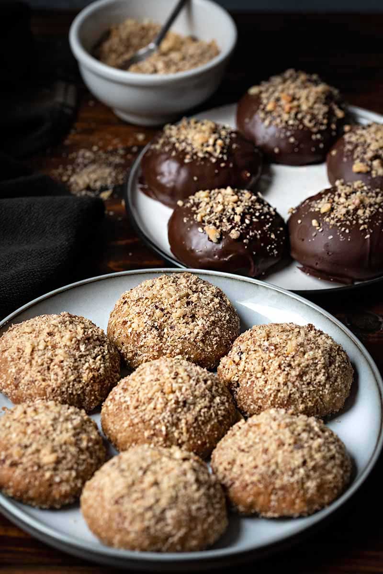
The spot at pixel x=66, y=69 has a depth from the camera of 75.6 centimetres.
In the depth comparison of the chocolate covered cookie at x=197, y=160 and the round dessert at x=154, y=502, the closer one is the round dessert.
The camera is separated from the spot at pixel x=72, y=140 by 70.0 centimetres.
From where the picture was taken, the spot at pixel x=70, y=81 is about 74.9 centimetres away.
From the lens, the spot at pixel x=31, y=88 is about 73.0 centimetres away.
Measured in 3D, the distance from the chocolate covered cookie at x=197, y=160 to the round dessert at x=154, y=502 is 24.8 centimetres.
